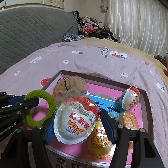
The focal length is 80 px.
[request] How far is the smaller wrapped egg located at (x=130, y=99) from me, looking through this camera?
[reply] 16.5 centimeters
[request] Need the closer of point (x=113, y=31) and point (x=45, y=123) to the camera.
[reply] point (x=45, y=123)
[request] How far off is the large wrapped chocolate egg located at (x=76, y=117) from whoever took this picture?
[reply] 7.3 centimeters
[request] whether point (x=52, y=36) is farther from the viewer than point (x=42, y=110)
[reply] yes
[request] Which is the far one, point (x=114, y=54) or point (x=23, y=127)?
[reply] point (x=114, y=54)
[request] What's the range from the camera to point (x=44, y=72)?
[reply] 31.1 centimeters
